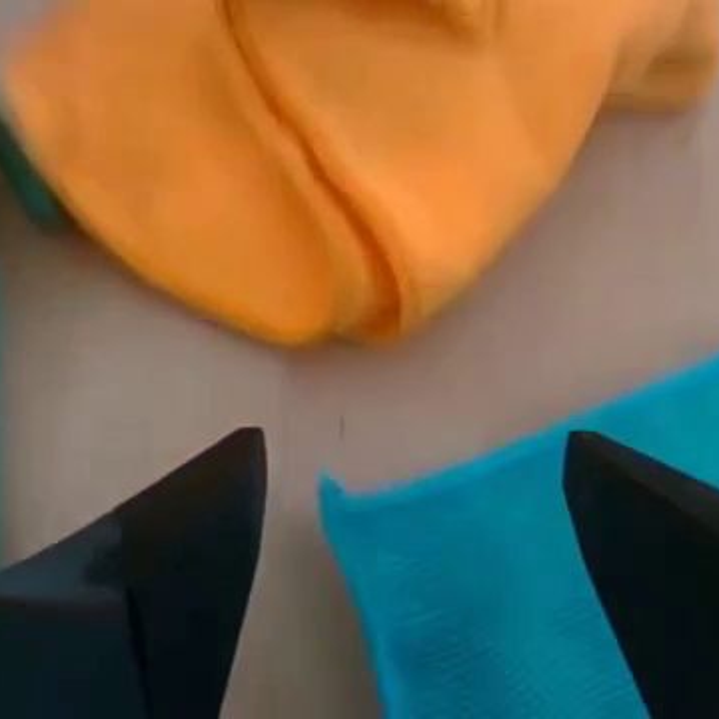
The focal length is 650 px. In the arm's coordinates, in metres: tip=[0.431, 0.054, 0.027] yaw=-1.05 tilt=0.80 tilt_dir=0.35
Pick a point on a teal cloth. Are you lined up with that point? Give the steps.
Teal cloth: at (454, 546)
Where the gripper would land if lowered straight down: (366, 504)
Error right in the image ≈ 0.020 m
Error up in the image ≈ -0.008 m
Image right, in the arm's axes = (cos(yaw), sin(yaw)) = (cos(-1.05), sin(-1.05)) = (0.498, -0.867)
Image up, in the arm's axes = (-sin(yaw), cos(yaw)) = (0.867, 0.498)
Move = error right × image right + error up × image up = 0.020 × (0.498, -0.867) + (-0.008) × (0.867, 0.498) = (0.003, -0.021) m
New position = tip + move = (0.431, 0.054) + (0.003, -0.021) = (0.434, 0.033) m
Length of the move = √(0.003² + (-0.021)²) = 0.021 m
Lined up (within 0.02 m)? 0.021 ≥ 0.02, so no
